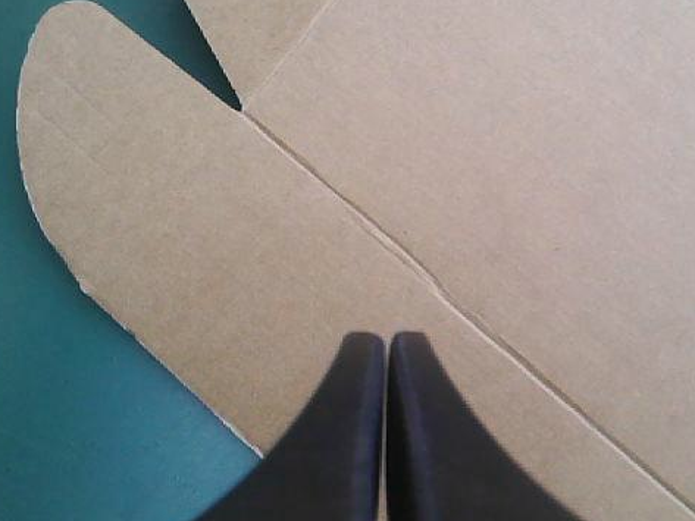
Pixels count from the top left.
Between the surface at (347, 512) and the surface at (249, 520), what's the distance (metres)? 0.009 m
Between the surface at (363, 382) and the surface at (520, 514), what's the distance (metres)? 0.033 m
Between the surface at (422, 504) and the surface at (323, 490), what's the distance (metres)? 0.010 m
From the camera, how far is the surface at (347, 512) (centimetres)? 7.2 cm
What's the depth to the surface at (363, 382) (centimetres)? 10.1 cm
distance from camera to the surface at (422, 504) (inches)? 2.9 in
